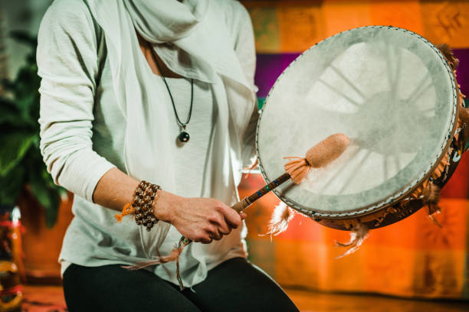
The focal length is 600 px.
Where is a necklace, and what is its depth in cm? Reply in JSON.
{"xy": [182, 125], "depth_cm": 119.5}
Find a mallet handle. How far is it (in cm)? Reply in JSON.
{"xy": [252, 198], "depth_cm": 101.1}
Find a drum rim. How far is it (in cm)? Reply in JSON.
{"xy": [399, 193], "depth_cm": 92.9}
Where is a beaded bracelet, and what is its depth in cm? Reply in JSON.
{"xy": [142, 205], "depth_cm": 101.3}
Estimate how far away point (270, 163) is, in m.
1.091
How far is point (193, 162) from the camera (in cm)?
120.4
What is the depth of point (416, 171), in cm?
92.9
